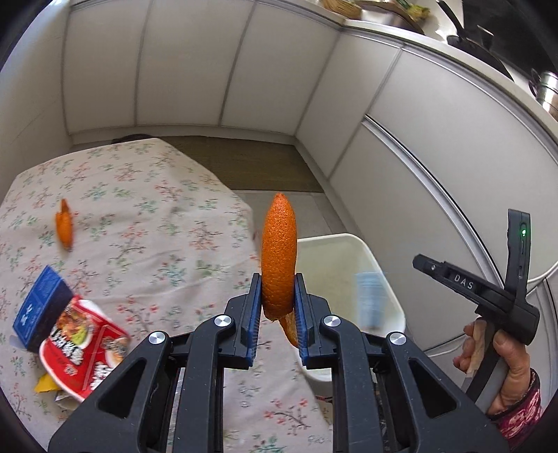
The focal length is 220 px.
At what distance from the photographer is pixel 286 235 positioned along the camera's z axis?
0.104 meters

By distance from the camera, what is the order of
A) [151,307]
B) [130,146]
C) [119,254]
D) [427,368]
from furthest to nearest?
[130,146]
[119,254]
[151,307]
[427,368]

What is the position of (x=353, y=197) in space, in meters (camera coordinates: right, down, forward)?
(0.267, -0.109, 0.734)

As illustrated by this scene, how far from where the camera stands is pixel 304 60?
73.3 cm

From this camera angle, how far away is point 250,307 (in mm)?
85

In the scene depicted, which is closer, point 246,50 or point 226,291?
point 226,291

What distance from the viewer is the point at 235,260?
29.6 centimetres

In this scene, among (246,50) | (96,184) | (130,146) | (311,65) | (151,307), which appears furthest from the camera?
(311,65)

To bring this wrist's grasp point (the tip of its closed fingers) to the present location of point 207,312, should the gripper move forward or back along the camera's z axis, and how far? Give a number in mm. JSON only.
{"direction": "forward", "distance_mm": 107}

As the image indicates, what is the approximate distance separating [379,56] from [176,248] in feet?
2.733

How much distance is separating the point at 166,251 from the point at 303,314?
0.812 feet

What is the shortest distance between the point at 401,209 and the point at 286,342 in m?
0.502

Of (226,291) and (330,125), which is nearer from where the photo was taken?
(226,291)

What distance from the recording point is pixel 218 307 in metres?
0.246

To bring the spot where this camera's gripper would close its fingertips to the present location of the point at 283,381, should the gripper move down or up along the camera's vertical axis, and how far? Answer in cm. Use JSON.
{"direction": "down", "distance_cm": 14.6}

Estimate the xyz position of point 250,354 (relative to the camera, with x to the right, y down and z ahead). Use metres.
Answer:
(-0.010, 0.043, 0.064)

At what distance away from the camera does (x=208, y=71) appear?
0.669 metres

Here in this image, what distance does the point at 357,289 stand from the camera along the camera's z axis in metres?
0.416

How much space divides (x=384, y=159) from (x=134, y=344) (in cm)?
73.0

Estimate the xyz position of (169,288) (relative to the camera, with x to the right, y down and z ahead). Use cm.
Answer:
(-13.7, 7.6, 23.7)

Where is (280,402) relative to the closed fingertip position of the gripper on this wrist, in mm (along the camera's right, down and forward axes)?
(2, 167, 57)

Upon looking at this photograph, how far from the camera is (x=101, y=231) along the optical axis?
0.243 meters

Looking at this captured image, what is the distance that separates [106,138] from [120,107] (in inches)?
7.64

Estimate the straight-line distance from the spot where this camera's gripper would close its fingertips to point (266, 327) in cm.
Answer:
14.8

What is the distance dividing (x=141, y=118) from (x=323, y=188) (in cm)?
90.3

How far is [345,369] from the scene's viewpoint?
0.051m

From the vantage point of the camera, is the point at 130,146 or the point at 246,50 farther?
the point at 246,50
